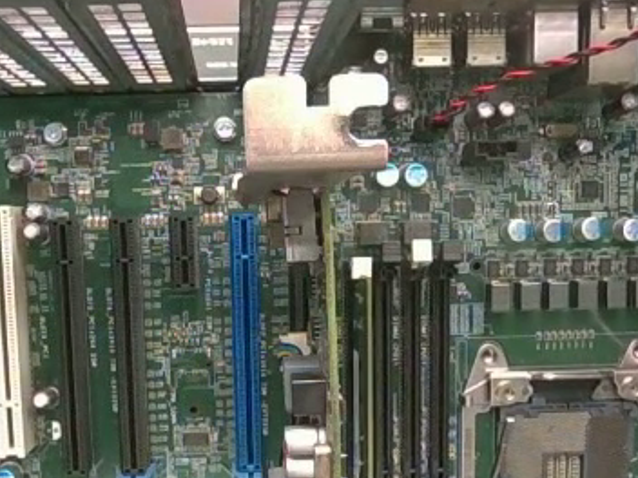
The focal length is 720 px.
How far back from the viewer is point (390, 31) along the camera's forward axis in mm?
238

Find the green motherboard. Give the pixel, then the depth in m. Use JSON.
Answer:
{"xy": [189, 406], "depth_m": 0.248}

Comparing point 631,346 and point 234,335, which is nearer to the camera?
point 234,335

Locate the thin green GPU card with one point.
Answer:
(328, 406)

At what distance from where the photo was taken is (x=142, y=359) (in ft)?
0.81

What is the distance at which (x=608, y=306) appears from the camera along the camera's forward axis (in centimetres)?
26.0

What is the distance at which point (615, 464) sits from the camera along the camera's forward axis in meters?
0.27

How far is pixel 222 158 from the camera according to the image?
250 millimetres

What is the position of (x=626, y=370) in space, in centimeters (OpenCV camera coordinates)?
(11.2, 4.8, 26.6)

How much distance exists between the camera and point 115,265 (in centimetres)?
24.5

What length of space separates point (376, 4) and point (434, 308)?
0.10 m

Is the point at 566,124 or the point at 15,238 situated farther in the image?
the point at 566,124

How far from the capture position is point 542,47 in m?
0.23

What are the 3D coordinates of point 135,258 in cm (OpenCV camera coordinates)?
(-6.4, 0.7, 24.5)

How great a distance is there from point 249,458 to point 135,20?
152 mm

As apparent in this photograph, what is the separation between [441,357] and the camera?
0.26 metres

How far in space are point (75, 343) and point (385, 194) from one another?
0.12m

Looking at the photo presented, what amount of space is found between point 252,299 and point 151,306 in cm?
3.6
